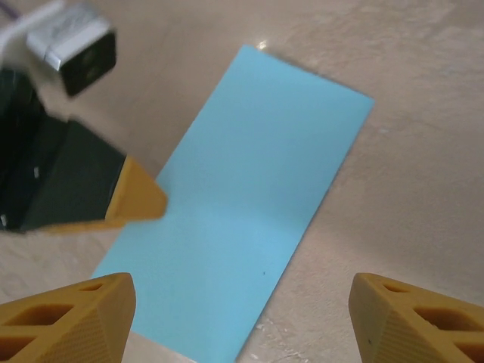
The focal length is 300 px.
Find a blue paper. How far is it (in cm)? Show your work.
Pixel: (246, 179)
Edge pixels: (152, 340), (300, 70)
Size in pixels = √((300 − 152)² + (340 − 70)²) = 308 px
Actual size ≈ 22.3 cm
Distance = focal length × actual size ÷ size in pixels = 300 × 22.3 ÷ 308 = 21.7 cm
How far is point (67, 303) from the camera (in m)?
0.072
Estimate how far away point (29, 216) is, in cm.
13.7
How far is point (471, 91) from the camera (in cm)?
17.4
